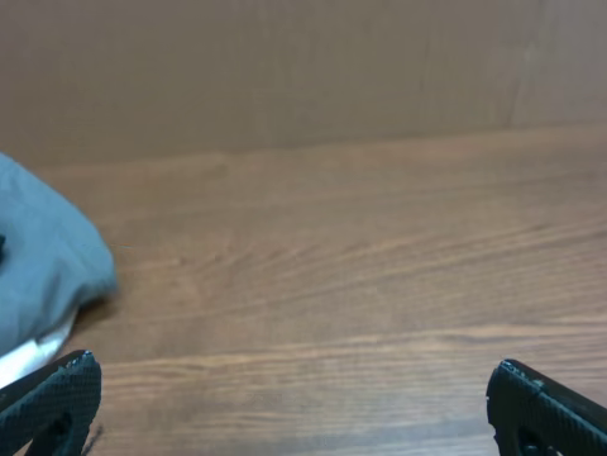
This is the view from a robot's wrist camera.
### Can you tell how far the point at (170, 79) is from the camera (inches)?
About 21.3 inches.

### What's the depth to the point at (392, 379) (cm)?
The camera is 27.9 centimetres from the point at (392, 379).

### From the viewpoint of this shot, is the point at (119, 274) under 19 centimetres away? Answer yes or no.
no

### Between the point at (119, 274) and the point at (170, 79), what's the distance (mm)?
It comes to 286 millimetres.

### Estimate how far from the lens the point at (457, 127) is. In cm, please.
Somewhere near 62.5 centimetres.

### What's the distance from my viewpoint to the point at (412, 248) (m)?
Approximately 0.397 metres.

